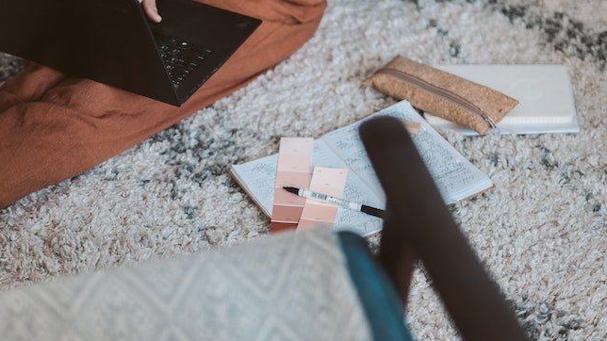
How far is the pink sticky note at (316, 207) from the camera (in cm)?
156.2
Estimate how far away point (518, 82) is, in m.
1.725
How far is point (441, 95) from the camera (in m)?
1.704
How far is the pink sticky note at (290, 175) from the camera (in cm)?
159.4
